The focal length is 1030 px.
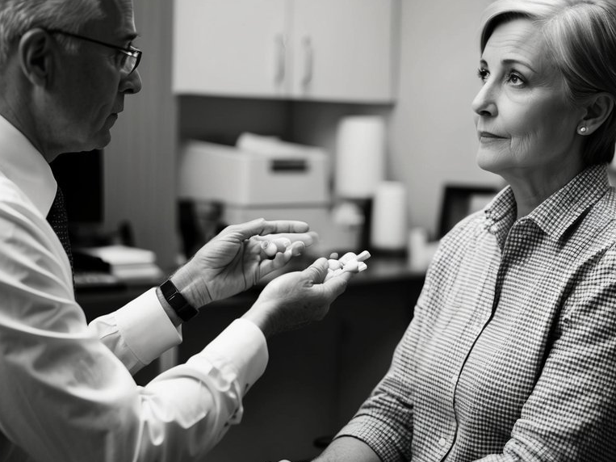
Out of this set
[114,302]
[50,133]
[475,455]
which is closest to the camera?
[50,133]

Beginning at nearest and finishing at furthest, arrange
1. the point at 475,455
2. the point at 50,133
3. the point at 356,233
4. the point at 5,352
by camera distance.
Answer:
the point at 5,352, the point at 50,133, the point at 475,455, the point at 356,233

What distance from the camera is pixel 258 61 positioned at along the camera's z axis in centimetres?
351

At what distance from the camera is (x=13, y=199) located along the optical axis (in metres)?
1.16

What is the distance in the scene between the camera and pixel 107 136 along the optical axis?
139 centimetres

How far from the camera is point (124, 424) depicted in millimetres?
1158

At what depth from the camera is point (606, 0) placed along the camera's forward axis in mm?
1586

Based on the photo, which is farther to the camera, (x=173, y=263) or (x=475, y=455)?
(x=173, y=263)

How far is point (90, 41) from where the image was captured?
1.27 meters

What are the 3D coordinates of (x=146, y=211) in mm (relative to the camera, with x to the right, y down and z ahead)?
(-513, -63, 3290)

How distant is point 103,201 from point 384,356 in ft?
3.98

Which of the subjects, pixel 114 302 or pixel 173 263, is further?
pixel 173 263

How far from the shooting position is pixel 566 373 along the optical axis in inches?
56.1

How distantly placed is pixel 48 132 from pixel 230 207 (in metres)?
2.18

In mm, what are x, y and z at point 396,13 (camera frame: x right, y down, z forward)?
(351, -861, 4033)

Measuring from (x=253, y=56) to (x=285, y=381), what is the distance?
44.4 inches

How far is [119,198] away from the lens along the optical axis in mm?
3241

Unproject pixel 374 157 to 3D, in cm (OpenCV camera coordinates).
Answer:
(25, -28, 391)

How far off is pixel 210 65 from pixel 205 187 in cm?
45

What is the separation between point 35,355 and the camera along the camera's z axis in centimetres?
112

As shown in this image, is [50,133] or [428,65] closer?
[50,133]

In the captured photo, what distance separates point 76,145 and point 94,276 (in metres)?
1.52

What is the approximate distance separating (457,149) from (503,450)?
2.54 metres
